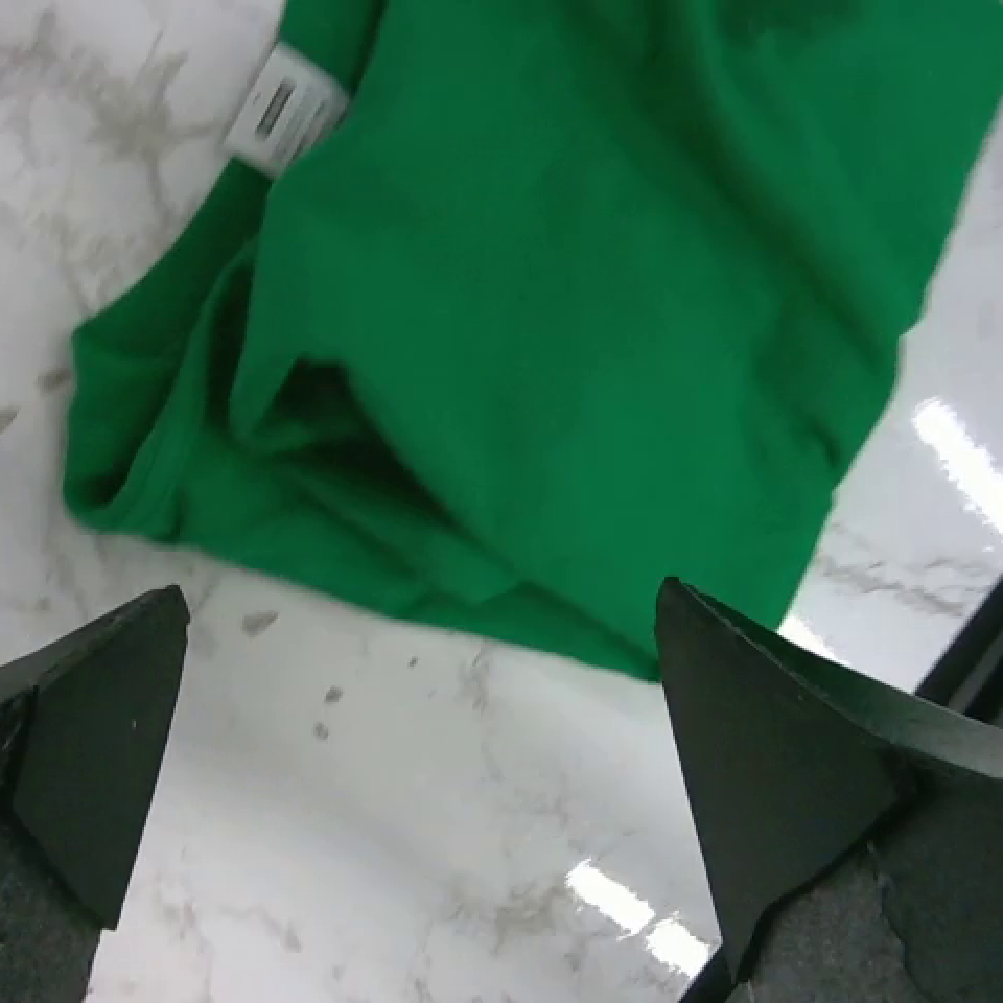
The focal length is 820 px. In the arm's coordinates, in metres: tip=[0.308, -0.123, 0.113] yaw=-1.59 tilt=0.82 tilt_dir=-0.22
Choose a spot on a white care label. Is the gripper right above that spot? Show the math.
White care label: pixel (295, 105)
Where the gripper would land: (354, 543)
Error right in the image ~ -0.014 m
Error up in the image ~ 0.124 m
Image right, in the arm's axes = (cos(yaw), sin(yaw)) = (cos(-1.59), sin(-1.59)) = (-0.019, -1.000)
Image up, in the arm's axes = (-sin(yaw), cos(yaw)) = (1.000, -0.019)
Move = error right * image right + error up * image up = -0.014 * (-0.019, -1.000) + 0.124 * (1.000, -0.019) = (0.124, 0.012) m
Goal = tip + move = (0.308, -0.123) + (0.124, 0.012) = (0.432, -0.111) m
Distance to move = sqrt(0.124**2 + 0.012**2) = 0.125 m
Lined up (within 0.02 m)? 0.125 >= 0.02, so no
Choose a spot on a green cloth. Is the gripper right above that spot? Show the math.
Green cloth: pixel (542, 350)
Where the gripper would land: (354, 543)
Error right in the image ~ 0.051 m
Error up in the image ~ 0.054 m
Image right, in the arm's axes = (cos(yaw), sin(yaw)) = (cos(-1.59), sin(-1.59)) = (-0.019, -1.000)
Image up, in the arm's axes = (-sin(yaw), cos(yaw)) = (1.000, -0.019)
Move = error right * image right + error up * image up = 0.051 * (-0.019, -1.000) + 0.054 * (1.000, -0.019) = (0.053, -0.052) m
Goal = tip + move = (0.308, -0.123) + (0.053, -0.052) = (0.361, -0.175) m
Distance to move = sqrt(0.053**2 + (-0.052)**2) = 0.074 m
Lined up (within 0.02 m)? 0.074 >= 0.02, so no
